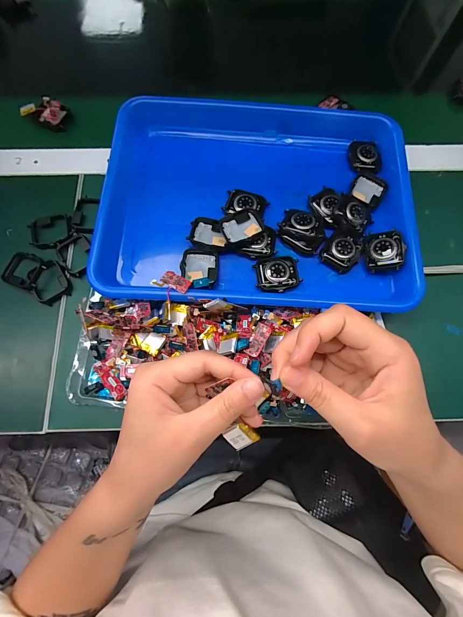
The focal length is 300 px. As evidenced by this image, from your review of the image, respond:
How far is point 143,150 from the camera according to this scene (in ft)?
1.11

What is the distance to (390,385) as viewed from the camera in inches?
6.74

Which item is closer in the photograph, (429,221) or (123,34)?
(429,221)

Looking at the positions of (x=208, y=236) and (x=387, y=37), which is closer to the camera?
(x=208, y=236)

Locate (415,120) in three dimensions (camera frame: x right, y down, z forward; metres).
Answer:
(0.956, -0.976, 1.570)

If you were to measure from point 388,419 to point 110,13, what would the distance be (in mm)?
1354

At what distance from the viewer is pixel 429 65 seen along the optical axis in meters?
1.40

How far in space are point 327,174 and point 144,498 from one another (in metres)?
0.36

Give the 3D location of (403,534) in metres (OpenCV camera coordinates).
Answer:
(0.194, 0.255, 0.341)

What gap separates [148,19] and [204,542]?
1.39 metres

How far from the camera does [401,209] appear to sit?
0.32 metres

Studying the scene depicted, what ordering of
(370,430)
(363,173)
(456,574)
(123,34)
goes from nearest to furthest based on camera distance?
(370,430)
(456,574)
(363,173)
(123,34)

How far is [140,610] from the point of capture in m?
0.20

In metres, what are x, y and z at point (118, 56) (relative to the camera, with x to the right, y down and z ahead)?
(-0.396, -0.882, 1.056)

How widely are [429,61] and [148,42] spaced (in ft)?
4.15

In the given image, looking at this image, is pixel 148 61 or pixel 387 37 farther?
pixel 387 37

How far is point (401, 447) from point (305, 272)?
19.0cm

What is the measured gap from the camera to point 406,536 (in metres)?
0.34

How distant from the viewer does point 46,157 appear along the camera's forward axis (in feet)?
1.25

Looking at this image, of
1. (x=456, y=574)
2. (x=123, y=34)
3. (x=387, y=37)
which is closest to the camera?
(x=456, y=574)

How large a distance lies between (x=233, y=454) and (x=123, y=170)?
15.55 inches

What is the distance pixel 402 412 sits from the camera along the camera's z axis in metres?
0.17

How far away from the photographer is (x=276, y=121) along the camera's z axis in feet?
1.19
